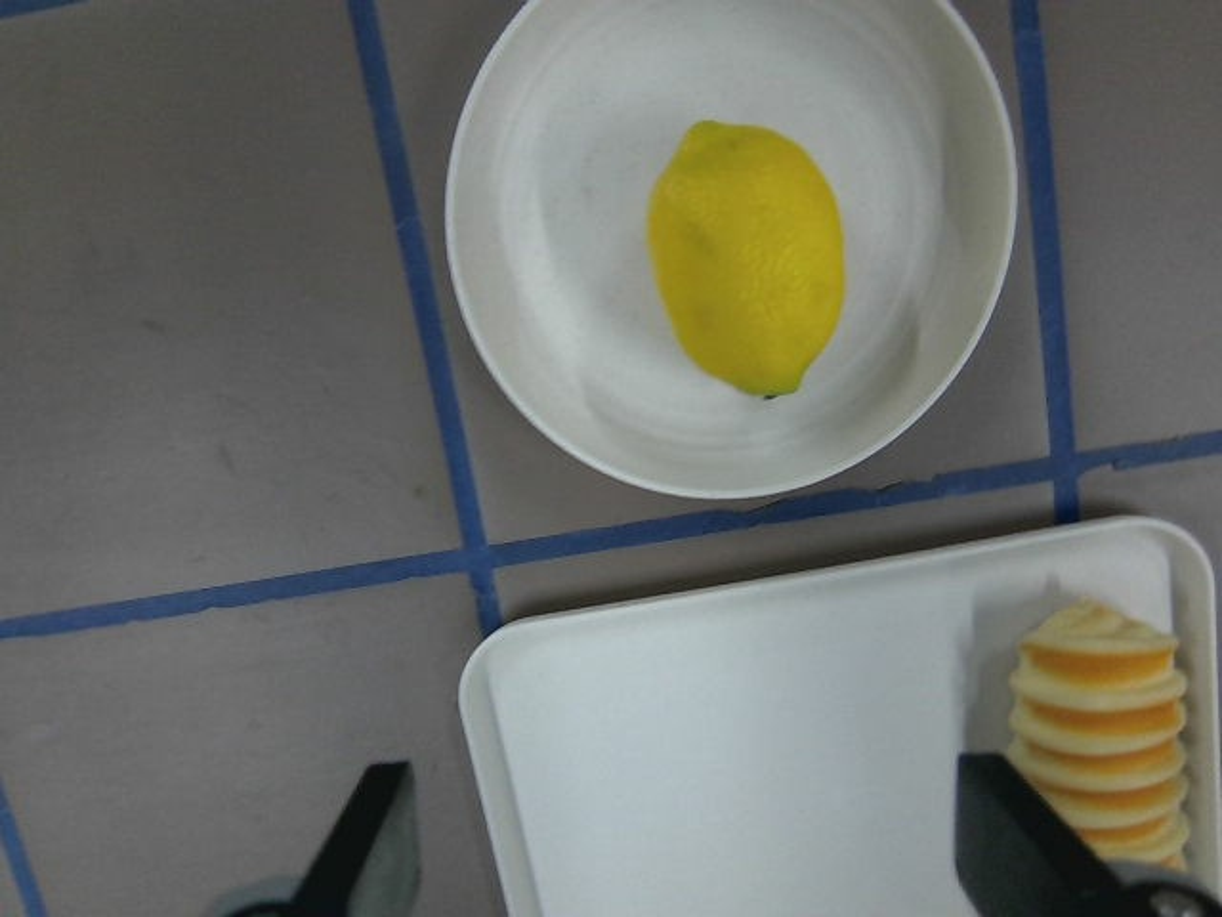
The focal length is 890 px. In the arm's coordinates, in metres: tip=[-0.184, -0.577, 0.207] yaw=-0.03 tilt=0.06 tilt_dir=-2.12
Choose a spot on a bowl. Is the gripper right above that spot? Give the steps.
Bowl: pixel (587, 94)
Spot straight below the gripper: (659, 520)
Gap right in the picture ≈ -0.023 m
Gap up in the picture ≈ 0.162 m
Picture right, in the arm's axes = (cos(yaw), sin(yaw)) = (cos(-0.03), sin(-0.03)) = (1.000, -0.030)
Picture up, in the arm's axes = (-sin(yaw), cos(yaw)) = (0.030, 1.000)
Move = gap right × picture right + gap up × picture up = -0.023 × (1.000, -0.030) + 0.162 × (0.030, 1.000) = (-0.018, 0.163) m
Goal = tip + move = (-0.184, -0.577) + (-0.018, 0.163) = (-0.202, -0.414) m
Distance to move = √((-0.018)² + 0.163²) = 0.164 m
Lined up (within 0.02 m)? 0.164 ≥ 0.02, so no
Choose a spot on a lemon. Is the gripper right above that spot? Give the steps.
Lemon: pixel (745, 218)
Spot straight below the gripper: (659, 520)
Gap right in the picture ≈ 0.028 m
Gap up in the picture ≈ 0.112 m
Picture right, in the arm's axes = (cos(yaw), sin(yaw)) = (cos(-0.03), sin(-0.03)) = (1.000, -0.030)
Picture up, in the arm's axes = (-sin(yaw), cos(yaw)) = (0.030, 1.000)
Move = gap right × picture right + gap up × picture up = 0.028 × (1.000, -0.030) + 0.112 × (0.030, 1.000) = (0.031, 0.111) m
Goal = tip + move = (-0.184, -0.577) + (0.031, 0.111) = (-0.153, -0.466) m
Distance to move = √(0.031² + 0.111²) = 0.115 m
Lined up (within 0.02 m)? 0.115 ≥ 0.02, so no
